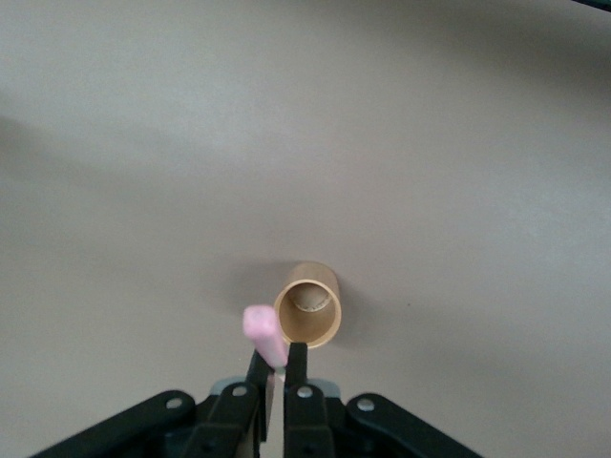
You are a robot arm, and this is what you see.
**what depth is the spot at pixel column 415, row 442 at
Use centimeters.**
9.3cm

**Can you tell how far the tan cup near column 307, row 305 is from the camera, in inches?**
21.1in

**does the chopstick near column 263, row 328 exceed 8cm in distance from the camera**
yep

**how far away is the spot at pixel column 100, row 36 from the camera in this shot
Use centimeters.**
53.0cm

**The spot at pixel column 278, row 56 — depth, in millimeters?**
519mm

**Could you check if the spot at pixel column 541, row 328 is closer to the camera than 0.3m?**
nope

